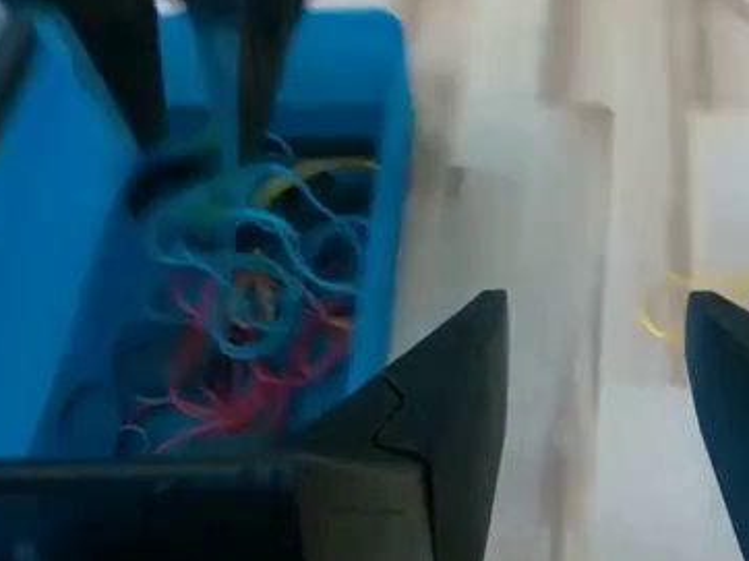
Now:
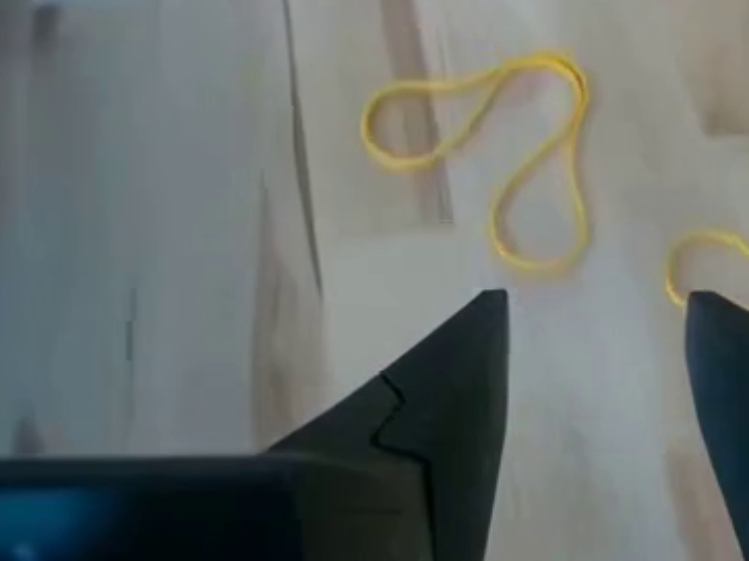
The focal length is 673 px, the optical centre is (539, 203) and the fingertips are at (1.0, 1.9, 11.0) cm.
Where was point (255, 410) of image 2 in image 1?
[543, 482]
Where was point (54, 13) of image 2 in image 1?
[461, 175]
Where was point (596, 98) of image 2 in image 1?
out of view
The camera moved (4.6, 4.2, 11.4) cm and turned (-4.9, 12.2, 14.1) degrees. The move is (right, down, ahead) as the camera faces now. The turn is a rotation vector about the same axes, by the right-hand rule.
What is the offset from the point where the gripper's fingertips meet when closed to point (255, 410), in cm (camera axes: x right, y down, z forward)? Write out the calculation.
Match in image 1: (543, 482)
Lens distortion: small
Without the rotation = (543, 482) rotated by (4.9, -12.2, -14.1) degrees = (462, 428)
Disparity in x = 462 - 255 = 207 px
Pixels from centre = 462 - 539 = -77 px
Depth = (focal length * move right - pixels from centre * move ahead) / disparity = (673 * 4.6 - (-77) * 11.4) / 207 = (3095.8 - (-877.8)) / 207 = 3973.6 / 207 = 19.2 cm
Right of the camera = (x - centre x) * depth / focal length = (255 - 539) * 19.2 / 673 = -8.1 cm
Down from the camera = (y - centre y) * depth / focal length = (410 - 203) * 19.2 / 673 = 5.9 cm
From the fingertips = (right, down, depth) - fingertips = (-8.1, 5.9, 19.2) - (1.0, 1.9, 11.0) = (-9.1, 4.0, 8.2) cm
Between the fingers? no
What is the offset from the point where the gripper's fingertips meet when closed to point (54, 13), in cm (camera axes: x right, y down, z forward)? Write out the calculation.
Match in image 1: (461, 175)
Lens distortion: small
Without the rotation = (461, 175) rotated by (4.9, -12.2, -14.1) degrees = (298, 154)
Disparity in x = 298 - 54 = 244 px
Pixels from centre = 298 - 539 = -241 px
Depth = (focal length * move right - pixels from centre * move ahead) / disparity = (673 * 4.6 - (-241) * 11.4) / 244 = (3095.8 - (-2747.4)) / 244 = 5843.2 / 244 = 23.9 cm
Right of the camera: about -17.5 cm
Down from the camera: about -6.9 cm
From the fingertips = (right, down, depth) - fingertips = (-17.5, -6.9, 23.9) - (1.0, 1.9, 11.0) = (-18.5, -8.8, 12.9) cm
Between the fingers? no
